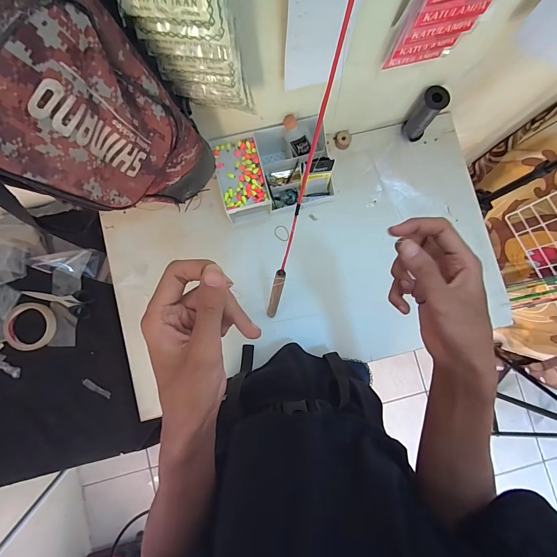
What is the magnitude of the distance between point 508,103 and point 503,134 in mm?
233

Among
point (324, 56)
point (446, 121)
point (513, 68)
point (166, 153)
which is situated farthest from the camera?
point (446, 121)

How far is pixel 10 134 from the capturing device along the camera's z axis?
250mm

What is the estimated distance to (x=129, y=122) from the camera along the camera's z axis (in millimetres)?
329

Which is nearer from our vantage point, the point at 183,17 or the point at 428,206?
the point at 183,17

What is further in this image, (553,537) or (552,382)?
(552,382)

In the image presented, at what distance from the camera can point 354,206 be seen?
69.7 centimetres

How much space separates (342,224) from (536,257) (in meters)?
0.658

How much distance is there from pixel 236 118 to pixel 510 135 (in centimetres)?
87.0

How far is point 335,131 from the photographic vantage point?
2.263 ft

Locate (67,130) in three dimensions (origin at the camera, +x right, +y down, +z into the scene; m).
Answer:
(-0.185, -0.130, 0.277)

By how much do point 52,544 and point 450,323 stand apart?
4.844ft

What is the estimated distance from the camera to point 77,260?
0.658 metres

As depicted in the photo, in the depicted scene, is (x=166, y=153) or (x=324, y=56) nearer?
(x=166, y=153)

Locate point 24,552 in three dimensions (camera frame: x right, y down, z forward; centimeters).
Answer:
(-79.1, 85.2, 98.2)

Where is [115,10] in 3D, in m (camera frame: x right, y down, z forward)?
(-0.152, -0.250, 0.294)

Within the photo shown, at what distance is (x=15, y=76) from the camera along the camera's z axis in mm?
224

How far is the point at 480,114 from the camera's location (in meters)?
0.776

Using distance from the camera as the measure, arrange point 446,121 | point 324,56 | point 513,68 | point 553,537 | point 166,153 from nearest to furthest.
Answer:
point 553,537 → point 166,153 → point 324,56 → point 513,68 → point 446,121

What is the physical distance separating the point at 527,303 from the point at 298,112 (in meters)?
0.796

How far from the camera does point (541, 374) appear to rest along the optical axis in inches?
41.76

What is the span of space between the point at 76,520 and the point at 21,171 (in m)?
1.421

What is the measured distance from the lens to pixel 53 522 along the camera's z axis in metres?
1.088
